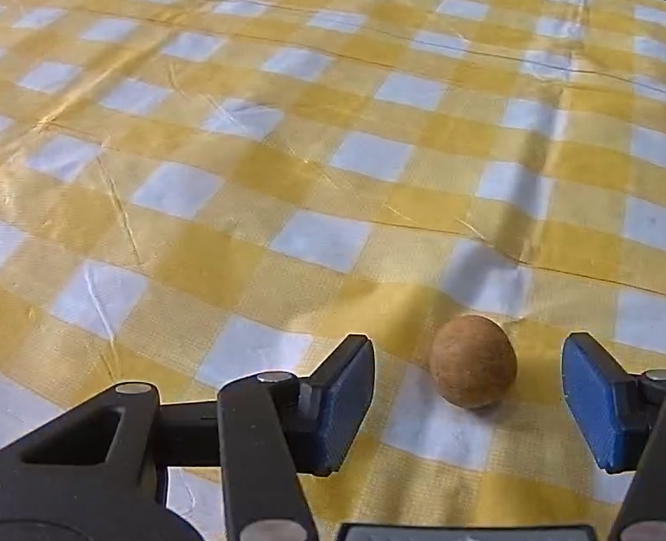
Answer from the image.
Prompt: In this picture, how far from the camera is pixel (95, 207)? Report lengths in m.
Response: Around 0.249 metres.

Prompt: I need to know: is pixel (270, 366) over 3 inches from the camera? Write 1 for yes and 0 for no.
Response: 1

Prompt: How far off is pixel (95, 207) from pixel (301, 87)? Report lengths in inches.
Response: Looks like 4.7 inches.

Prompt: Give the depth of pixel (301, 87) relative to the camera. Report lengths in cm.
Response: Its depth is about 30.8 centimetres.

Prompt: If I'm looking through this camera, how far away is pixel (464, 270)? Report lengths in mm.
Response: It's about 223 millimetres away.

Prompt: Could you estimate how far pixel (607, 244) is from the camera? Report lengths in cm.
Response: I'd estimate 23.1 centimetres.

